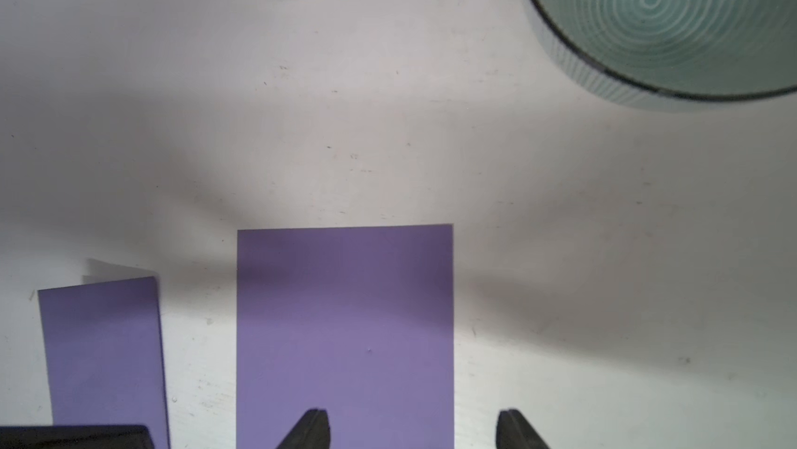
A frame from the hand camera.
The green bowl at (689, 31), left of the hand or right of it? right
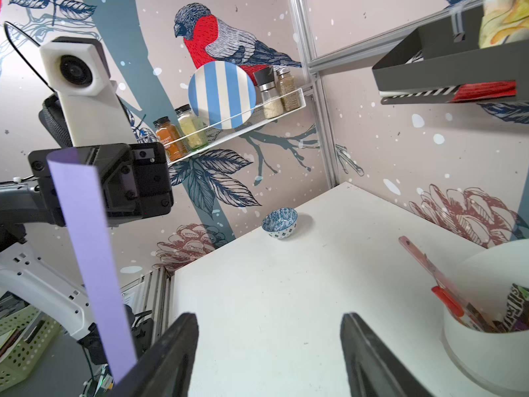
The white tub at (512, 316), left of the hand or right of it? right
